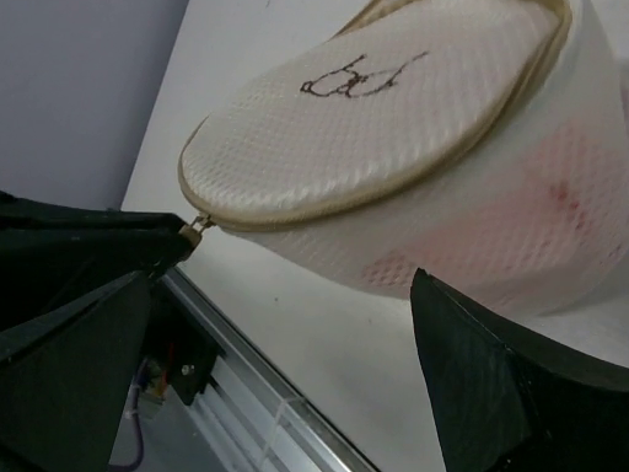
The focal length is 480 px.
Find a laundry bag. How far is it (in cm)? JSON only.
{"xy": [466, 138], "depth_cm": 14.1}
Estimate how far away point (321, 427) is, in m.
0.35
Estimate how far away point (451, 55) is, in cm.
16.9
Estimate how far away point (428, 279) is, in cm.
13.7
